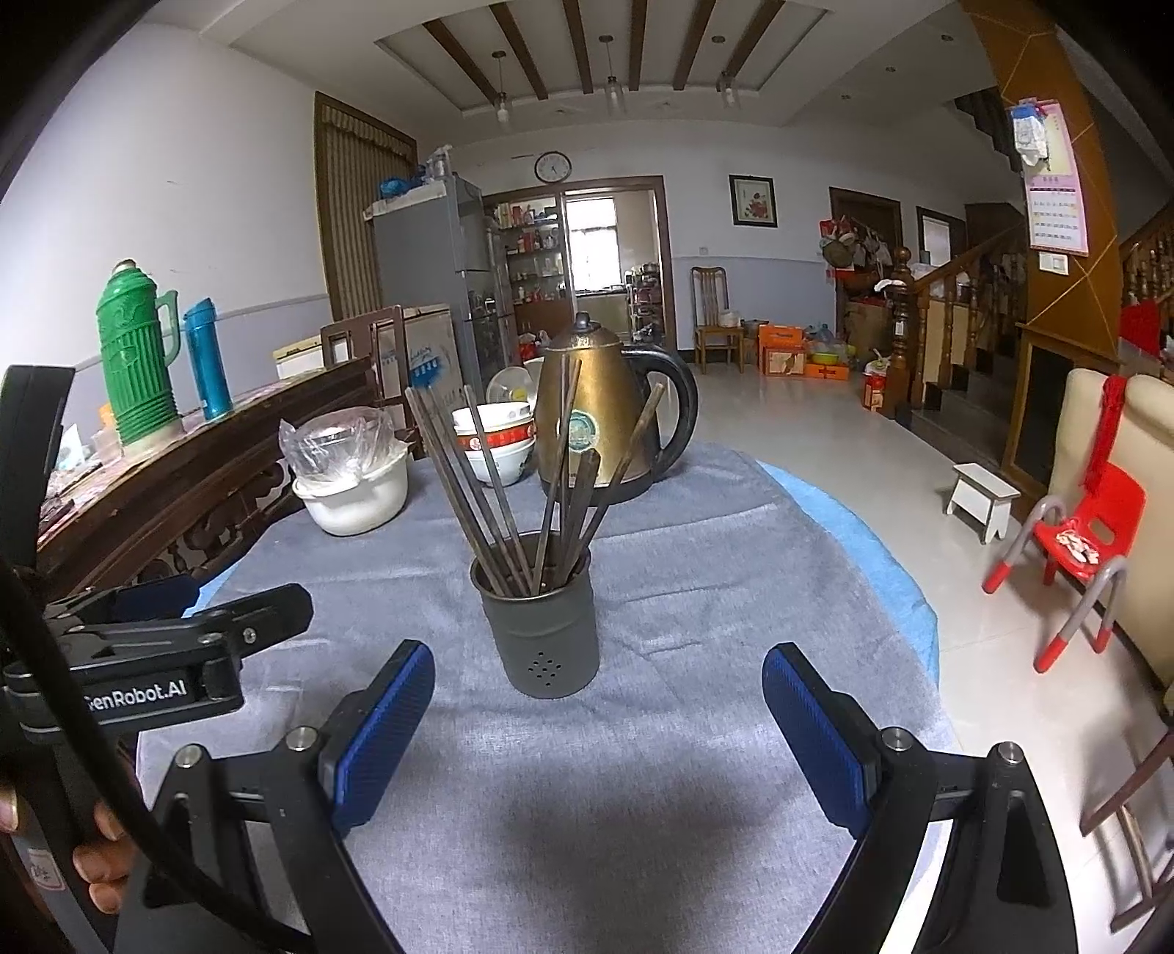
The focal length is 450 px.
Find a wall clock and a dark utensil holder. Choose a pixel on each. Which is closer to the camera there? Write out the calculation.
Wall clock: pixel (552, 166), depth ~ 343.9 cm
Dark utensil holder: pixel (548, 641), depth ~ 28.1 cm
Compare the depths: 28.1 < 343.9
Closer to the camera: dark utensil holder
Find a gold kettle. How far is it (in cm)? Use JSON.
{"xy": [613, 389], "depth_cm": 51.7}
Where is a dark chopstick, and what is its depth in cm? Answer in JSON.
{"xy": [495, 478], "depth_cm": 33.0}
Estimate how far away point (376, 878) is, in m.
0.18
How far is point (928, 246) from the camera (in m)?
3.42
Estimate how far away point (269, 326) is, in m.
1.59
